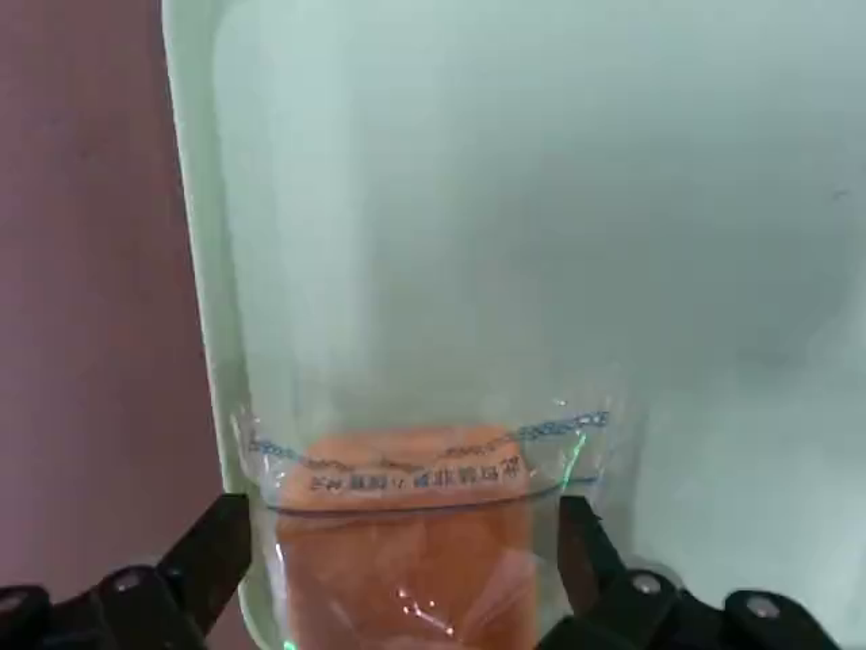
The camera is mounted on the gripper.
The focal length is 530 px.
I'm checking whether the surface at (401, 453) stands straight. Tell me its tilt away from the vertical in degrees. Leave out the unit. 21
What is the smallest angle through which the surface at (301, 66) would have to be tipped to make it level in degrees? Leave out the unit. 1
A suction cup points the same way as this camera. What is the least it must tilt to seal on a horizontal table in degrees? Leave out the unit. 9
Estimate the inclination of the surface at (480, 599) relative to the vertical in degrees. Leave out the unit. 78
